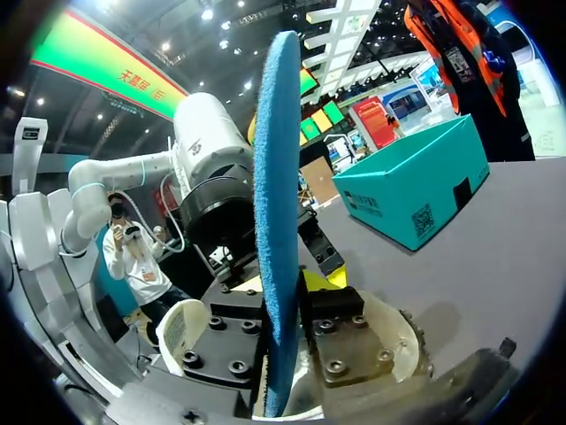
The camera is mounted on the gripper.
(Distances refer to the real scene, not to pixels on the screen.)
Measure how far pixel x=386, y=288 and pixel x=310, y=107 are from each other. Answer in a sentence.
From pixel x=386, y=288 to pixel x=310, y=107 it is 27.0 feet.
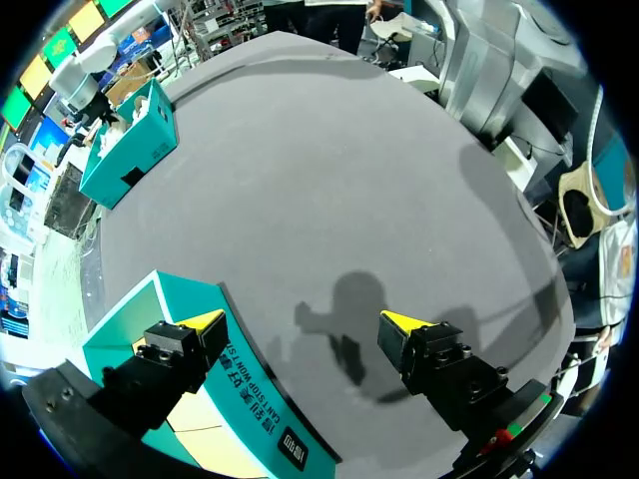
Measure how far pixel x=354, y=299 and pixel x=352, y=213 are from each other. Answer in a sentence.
From pixel x=354, y=299 to pixel x=352, y=213 it is 0.4 feet.
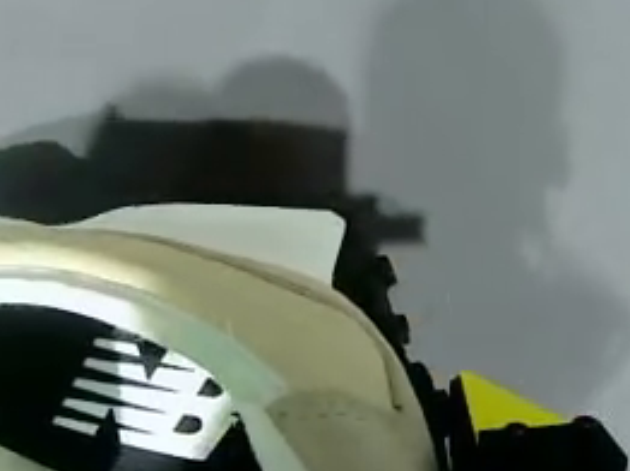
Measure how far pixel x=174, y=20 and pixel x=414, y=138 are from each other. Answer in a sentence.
From pixel x=174, y=20 to pixel x=414, y=138 it is 0.5 feet.
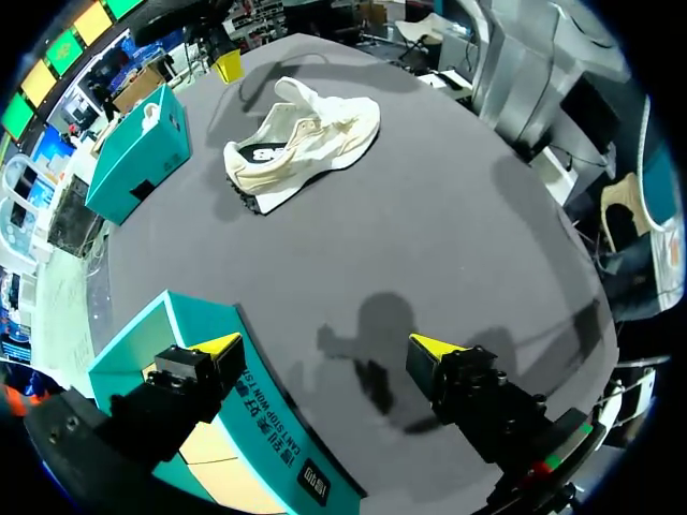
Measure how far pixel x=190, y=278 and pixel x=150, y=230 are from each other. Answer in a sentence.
From pixel x=190, y=278 to pixel x=150, y=230 it is 0.7 feet.
